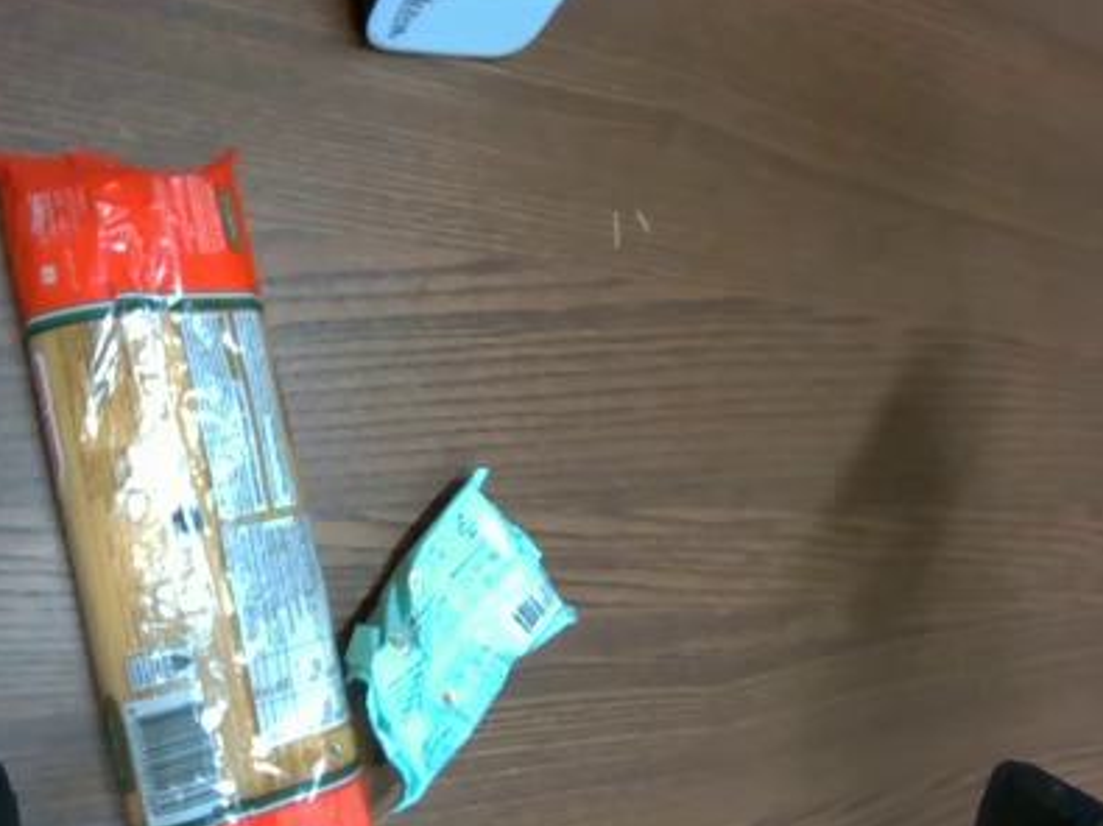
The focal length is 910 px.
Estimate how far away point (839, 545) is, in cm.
52.5
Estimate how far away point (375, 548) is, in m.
0.385
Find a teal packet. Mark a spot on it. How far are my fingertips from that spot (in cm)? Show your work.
Where the fingertips would meet: at (470, 811), depth ≈ 9.5 cm
Teal packet: at (467, 612), depth ≈ 37.4 cm
Forward = object depth - fingertip depth = 37.4 - 9.5 = 27.9 cm
Right of the fingertips ≈ -0.4 cm
Down from the fingertips ≈ 1.6 cm
Straight-line distance = sqrt(forward^2 + right^2 + down^2) = sqrt(27.9^2 + (-0.4)^2 + 1.6^2) = 27.9 cm
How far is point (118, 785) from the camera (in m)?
0.327
